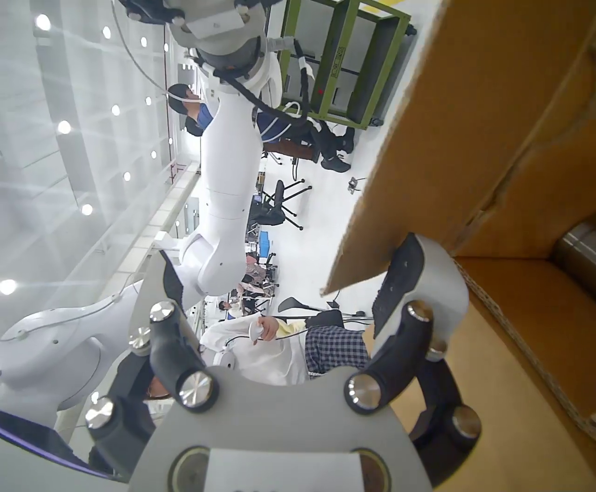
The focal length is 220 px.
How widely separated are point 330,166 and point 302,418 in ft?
5.95

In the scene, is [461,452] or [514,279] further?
[514,279]

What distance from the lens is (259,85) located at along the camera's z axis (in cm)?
25.5

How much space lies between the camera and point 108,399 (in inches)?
2.50

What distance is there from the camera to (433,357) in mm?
74

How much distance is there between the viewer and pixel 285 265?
3692mm

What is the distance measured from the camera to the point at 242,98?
0.853ft

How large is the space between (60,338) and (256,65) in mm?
421

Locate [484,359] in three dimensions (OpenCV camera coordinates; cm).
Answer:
(11.5, 7.2, 11.7)

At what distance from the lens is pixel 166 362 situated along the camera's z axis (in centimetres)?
6.4

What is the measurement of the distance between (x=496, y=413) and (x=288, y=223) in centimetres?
359.4

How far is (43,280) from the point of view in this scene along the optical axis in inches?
121.35

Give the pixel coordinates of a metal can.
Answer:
(577,244)

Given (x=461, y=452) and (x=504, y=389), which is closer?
(x=461, y=452)

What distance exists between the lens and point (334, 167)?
1.75m

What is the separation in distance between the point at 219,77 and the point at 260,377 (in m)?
0.87

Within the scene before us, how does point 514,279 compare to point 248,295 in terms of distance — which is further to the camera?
point 248,295

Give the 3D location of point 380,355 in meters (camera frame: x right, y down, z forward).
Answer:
(0.028, 0.036, 0.065)
